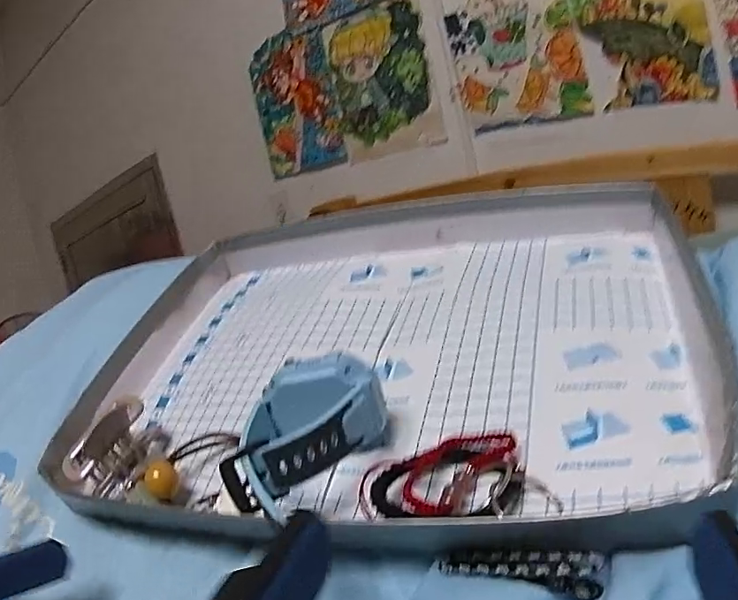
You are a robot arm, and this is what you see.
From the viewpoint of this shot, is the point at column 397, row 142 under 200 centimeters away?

yes

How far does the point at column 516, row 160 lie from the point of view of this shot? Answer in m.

about 1.088 meters

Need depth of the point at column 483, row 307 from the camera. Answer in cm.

about 30.5 centimeters

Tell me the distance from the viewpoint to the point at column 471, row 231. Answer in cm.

about 38.4 centimeters

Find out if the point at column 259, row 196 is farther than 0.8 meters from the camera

yes

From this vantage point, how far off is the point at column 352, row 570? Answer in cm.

about 18.6 centimeters

